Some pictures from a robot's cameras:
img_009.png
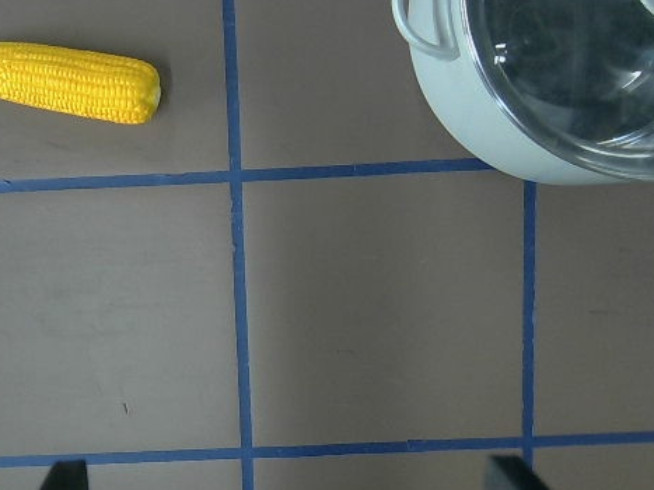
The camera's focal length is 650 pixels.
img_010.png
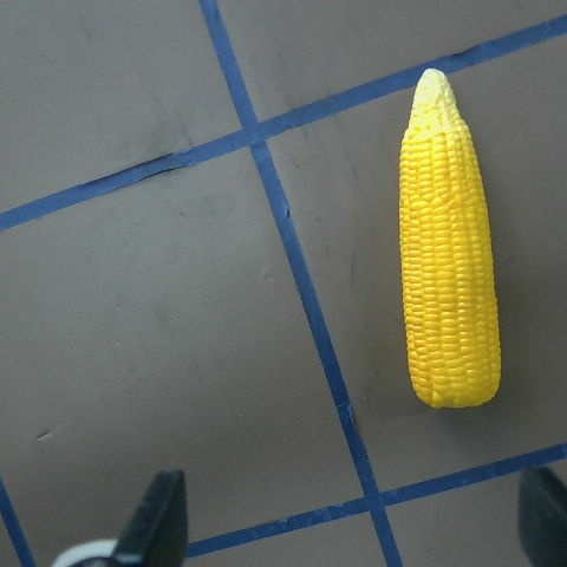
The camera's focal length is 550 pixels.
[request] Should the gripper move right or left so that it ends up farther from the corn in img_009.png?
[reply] right
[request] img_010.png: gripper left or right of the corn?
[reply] left
